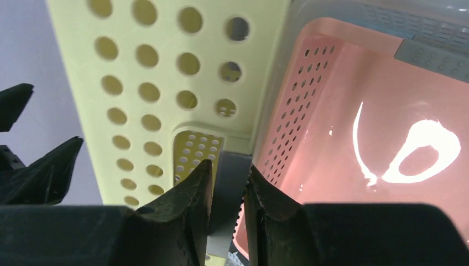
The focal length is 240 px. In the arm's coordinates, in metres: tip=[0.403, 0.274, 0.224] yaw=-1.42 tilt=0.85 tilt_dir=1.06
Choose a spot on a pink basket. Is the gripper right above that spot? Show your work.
Pink basket: pixel (366, 138)
Going straight down, the gripper lands at: (331, 108)
Gap right in the image ≈ 0.040 m
Gap up in the image ≈ -0.029 m
Image right, in the arm's axes = (cos(yaw), sin(yaw)) = (cos(-1.42), sin(-1.42)) = (0.150, -0.989)
Image up, in the arm's axes = (-sin(yaw), cos(yaw)) = (0.989, 0.150)
Move = gap right × image right + gap up × image up = 0.040 × (0.150, -0.989) + (-0.029) × (0.989, 0.150) = (-0.023, -0.044) m
Goal = tip + move = (0.403, 0.274) + (-0.023, -0.044) = (0.380, 0.230) m
Distance to move = √((-0.023)² + (-0.044)²) = 0.050 m
Lined up (within 0.02 m)? 0.050 ≥ 0.02, so no
